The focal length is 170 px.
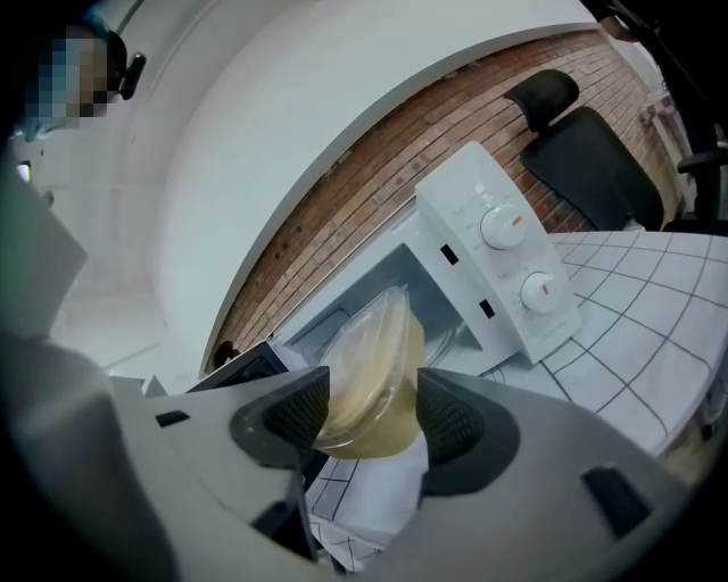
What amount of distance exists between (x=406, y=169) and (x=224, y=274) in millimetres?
1025

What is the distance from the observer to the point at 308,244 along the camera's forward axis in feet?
2.450

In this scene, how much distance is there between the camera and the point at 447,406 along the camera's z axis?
0.208 ft

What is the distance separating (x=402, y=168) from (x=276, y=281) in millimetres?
794

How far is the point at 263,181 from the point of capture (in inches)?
22.88

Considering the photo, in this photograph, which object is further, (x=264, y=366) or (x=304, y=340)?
(x=304, y=340)

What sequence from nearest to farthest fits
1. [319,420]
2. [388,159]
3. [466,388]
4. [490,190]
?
[466,388] → [319,420] → [490,190] → [388,159]

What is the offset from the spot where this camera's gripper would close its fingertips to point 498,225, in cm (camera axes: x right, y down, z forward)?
(11.9, -10.6, 1.6)

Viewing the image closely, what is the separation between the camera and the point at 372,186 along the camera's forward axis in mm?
609

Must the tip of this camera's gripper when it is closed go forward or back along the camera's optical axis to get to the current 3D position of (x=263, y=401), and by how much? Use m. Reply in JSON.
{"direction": "back", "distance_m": 0.057}

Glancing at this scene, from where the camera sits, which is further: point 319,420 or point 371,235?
point 371,235

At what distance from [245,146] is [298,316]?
0.908 m

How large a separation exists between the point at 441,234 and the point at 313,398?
0.187 metres

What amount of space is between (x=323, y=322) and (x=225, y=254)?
2.474 feet

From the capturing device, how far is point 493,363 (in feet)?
0.621

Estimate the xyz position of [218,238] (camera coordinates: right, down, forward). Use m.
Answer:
(-0.801, -0.262, 0.732)

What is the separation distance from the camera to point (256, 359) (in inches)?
10.01

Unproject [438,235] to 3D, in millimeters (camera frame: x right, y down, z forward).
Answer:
(78, -57, 179)

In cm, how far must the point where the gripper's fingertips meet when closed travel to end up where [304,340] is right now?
27.8

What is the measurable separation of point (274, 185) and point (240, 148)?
367mm

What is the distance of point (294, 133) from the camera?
0.501m

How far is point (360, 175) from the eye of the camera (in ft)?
2.005

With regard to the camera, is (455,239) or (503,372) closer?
(455,239)

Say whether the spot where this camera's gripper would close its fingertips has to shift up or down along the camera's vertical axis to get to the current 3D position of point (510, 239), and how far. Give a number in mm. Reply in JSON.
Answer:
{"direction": "up", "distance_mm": 94}

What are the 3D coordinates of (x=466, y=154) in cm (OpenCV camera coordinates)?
(9.1, -12.3, 12.3)

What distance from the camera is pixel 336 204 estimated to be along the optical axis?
2.187ft

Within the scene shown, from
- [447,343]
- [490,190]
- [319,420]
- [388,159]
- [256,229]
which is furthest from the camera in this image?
[256,229]
